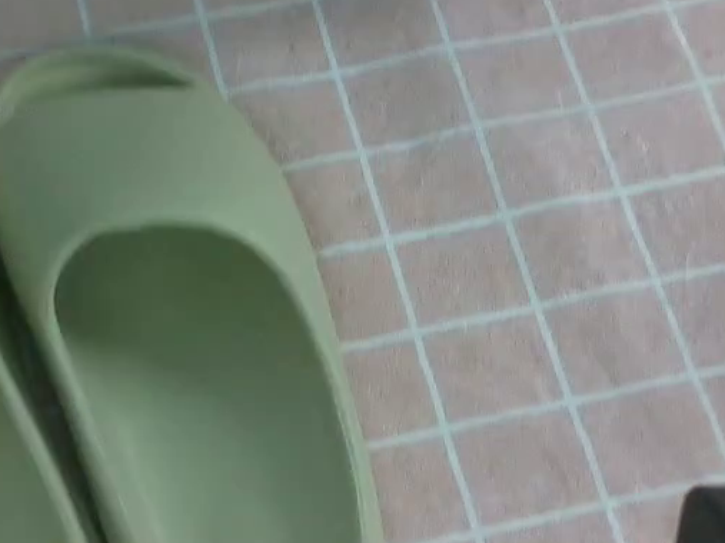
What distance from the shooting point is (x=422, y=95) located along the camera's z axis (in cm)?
52.8

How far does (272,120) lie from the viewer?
1.696 ft

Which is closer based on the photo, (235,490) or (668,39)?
(235,490)

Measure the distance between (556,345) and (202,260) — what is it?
5.35 inches

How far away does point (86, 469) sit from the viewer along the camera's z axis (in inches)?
16.40

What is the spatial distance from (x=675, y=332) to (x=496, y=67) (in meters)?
0.130

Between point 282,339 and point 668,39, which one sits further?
point 668,39

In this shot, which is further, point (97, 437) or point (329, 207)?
point (329, 207)

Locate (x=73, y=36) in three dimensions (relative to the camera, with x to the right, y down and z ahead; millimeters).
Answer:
(-120, -98, 528)

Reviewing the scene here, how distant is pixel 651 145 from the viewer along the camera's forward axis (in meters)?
0.524

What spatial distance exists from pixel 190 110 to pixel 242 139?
21 mm

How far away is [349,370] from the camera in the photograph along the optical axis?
1.561ft

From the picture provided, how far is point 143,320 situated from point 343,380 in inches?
3.01

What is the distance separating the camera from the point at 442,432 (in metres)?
0.469

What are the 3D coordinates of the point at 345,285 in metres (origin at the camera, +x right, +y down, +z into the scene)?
(-0.007, 0.005, 0.490)

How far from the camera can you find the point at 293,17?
538 mm

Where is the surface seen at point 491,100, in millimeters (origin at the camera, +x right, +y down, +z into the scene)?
(52, -69, 528)

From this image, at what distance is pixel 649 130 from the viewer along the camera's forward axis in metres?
0.527

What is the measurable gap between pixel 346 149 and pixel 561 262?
3.72 inches

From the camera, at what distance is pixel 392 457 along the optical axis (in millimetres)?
464

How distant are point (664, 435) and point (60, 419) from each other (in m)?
0.214
